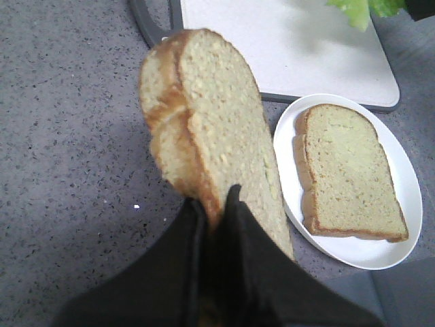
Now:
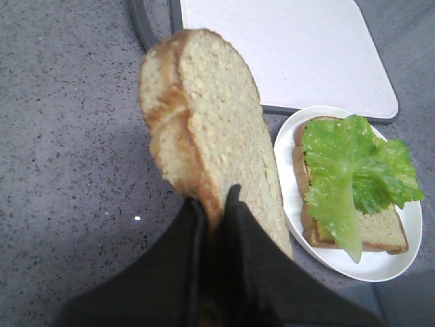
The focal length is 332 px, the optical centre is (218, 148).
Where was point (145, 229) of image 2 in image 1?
[144, 217]
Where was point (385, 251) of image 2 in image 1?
[384, 239]
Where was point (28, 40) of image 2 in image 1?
[23, 25]
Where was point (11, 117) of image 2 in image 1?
[7, 104]
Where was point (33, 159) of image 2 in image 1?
[30, 147]
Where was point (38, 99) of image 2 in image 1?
[34, 86]
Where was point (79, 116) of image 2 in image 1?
[76, 103]
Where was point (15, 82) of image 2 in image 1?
[10, 67]
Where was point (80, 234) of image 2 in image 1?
[79, 222]
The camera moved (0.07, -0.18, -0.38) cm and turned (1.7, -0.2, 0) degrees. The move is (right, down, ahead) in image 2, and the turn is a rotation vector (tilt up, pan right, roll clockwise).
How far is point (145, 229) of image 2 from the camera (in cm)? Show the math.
Same point in image 1: (144, 217)
Lens distortion: small
Corrected for the turn = (144, 217) rotated by (-1.7, 0.2, 0) degrees = (145, 227)
Parallax in y = 227 - 229 = -2 px, too small to triangulate
Estimated depth ≈ 26.0 cm
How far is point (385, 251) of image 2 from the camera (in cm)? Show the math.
Same point in image 1: (384, 239)
Lens distortion: small
Corrected for the turn = (384, 239) rotated by (-1.7, 0.2, 0) degrees = (387, 250)
Parallax in x = 387 - 385 = 2 px, too small to triangulate
Estimated depth ≈ 33.7 cm
